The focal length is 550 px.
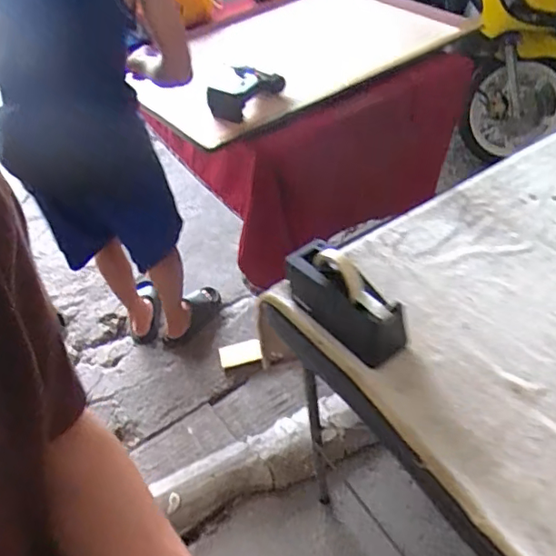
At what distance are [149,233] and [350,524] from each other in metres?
0.854

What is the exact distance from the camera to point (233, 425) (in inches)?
62.27

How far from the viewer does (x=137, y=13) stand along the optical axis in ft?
4.093

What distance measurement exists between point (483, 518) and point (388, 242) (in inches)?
19.88

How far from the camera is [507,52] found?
2287 millimetres

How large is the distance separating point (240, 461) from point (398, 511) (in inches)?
16.75

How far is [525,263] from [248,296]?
1083mm

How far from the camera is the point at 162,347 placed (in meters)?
1.803

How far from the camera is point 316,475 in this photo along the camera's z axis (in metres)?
1.415

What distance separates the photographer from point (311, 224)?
153.7 cm

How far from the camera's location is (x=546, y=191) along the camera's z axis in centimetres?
107.8

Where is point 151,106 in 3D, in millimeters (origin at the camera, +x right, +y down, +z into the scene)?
(-326, -441, 1426)

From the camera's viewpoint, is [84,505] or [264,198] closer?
[84,505]

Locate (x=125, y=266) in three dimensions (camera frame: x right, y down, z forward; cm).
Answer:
(-44.8, -3.3, 163.3)

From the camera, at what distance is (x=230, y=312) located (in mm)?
1913

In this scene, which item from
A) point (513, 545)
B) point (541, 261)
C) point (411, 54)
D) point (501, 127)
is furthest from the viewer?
point (501, 127)

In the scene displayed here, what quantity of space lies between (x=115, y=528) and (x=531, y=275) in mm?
774

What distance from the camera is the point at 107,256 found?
1608mm

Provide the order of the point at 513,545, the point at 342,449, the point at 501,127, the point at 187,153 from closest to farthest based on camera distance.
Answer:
the point at 513,545, the point at 342,449, the point at 187,153, the point at 501,127

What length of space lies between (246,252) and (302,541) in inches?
31.15

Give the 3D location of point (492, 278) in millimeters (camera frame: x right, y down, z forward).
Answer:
(360, 1, 928)

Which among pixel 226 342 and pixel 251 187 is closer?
pixel 251 187
